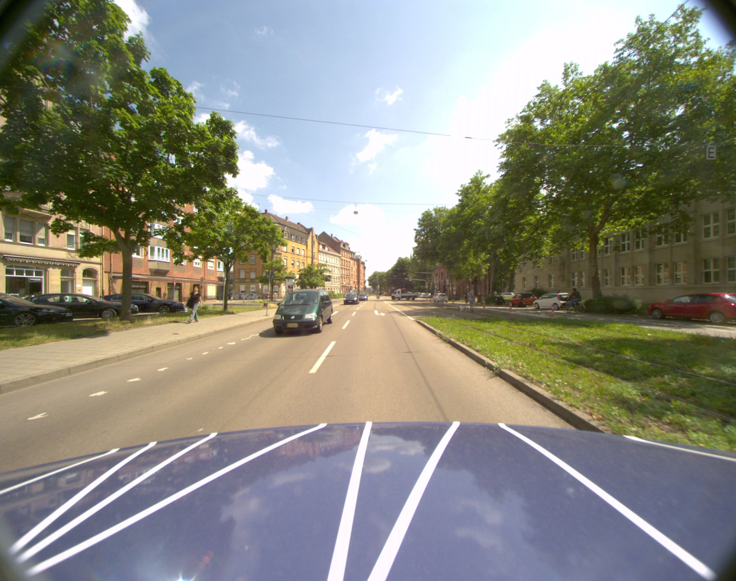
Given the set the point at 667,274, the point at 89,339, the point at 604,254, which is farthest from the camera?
the point at 604,254

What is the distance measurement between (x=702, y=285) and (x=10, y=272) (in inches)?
2118

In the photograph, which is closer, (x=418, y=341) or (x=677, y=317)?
(x=418, y=341)

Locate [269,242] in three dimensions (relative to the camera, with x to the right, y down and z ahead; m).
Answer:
(-6.41, -3.24, 16.59)

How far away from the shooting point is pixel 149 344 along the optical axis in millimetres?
8155

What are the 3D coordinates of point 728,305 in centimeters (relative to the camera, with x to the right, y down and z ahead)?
(1587, 54, 1142)

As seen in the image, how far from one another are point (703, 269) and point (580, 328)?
2092 cm

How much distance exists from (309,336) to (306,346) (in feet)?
5.96

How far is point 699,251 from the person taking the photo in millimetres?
20635

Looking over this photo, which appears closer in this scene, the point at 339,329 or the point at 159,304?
the point at 339,329

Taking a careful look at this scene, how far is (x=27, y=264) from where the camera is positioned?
19.8 m

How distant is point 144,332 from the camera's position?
9942mm

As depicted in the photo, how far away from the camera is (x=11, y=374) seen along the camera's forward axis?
203 inches

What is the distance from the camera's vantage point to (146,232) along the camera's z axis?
1123 cm

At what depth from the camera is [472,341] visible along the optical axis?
7.62 meters

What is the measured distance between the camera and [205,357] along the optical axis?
700 centimetres

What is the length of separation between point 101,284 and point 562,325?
121 feet

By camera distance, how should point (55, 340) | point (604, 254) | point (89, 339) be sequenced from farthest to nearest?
point (604, 254) > point (89, 339) > point (55, 340)

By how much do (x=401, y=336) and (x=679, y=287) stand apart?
2776 cm

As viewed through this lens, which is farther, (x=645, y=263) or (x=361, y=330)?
(x=645, y=263)

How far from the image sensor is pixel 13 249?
19.0m

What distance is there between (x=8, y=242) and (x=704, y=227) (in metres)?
52.9

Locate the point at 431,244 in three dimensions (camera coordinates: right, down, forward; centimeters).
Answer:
(1219, -952, 5073)
